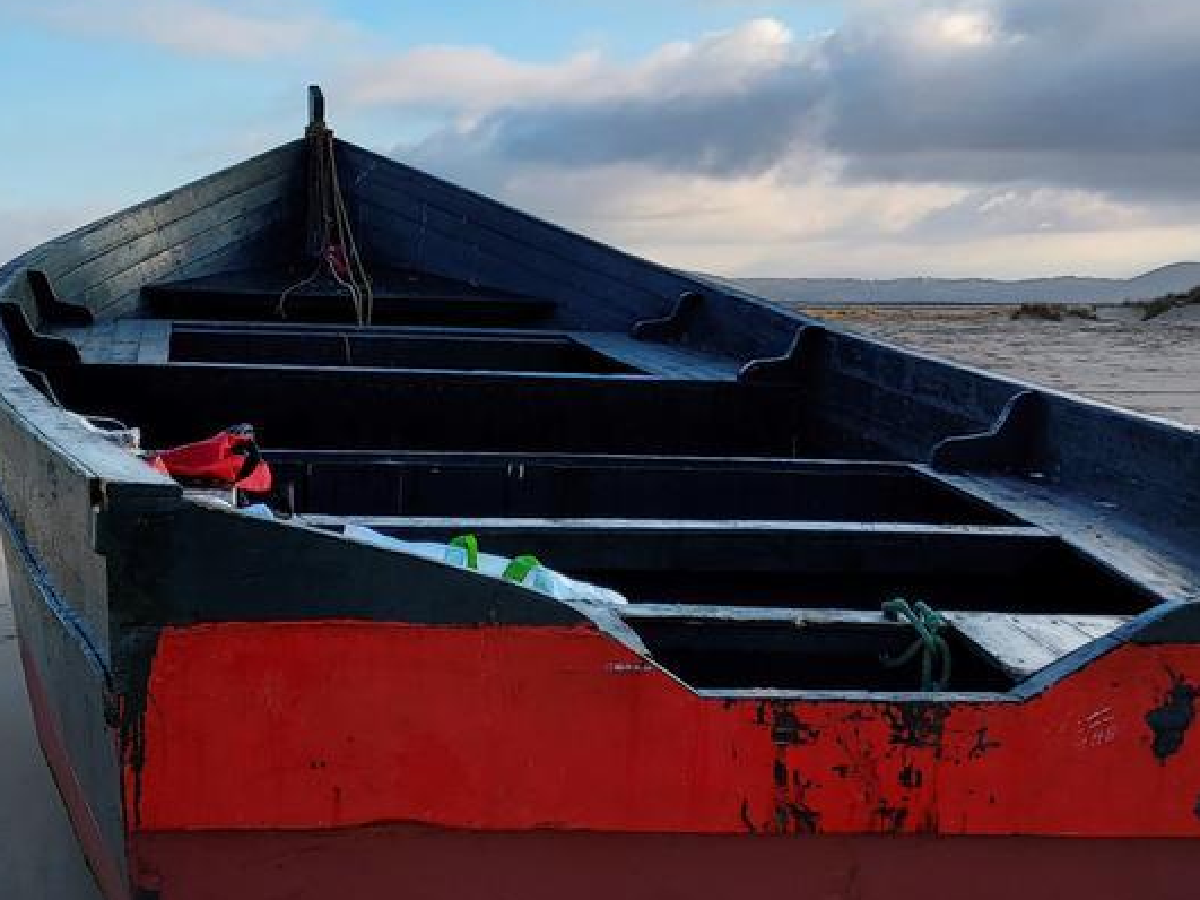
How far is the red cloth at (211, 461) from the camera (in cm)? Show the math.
Edge pixels: (148, 461), (268, 462)
Real size ≈ 21.7 cm
Size in pixels = sqrt((268 - 148)^2 + (462 - 461)^2) = 120 px
Focal length ≈ 1470 px
Depth = focal length * real size / size in pixels = 1470 * 21.7 / 120 = 265.8 cm
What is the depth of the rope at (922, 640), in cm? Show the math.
Edge pixels: (914, 599), (923, 691)
Real size ≈ 14.0 cm
Size in pixels = sqrt((923 - 914)^2 + (691 - 599)^2) = 92 px
Depth = focal length * real size / size in pixels = 1470 * 14.0 / 92 = 223.7 cm
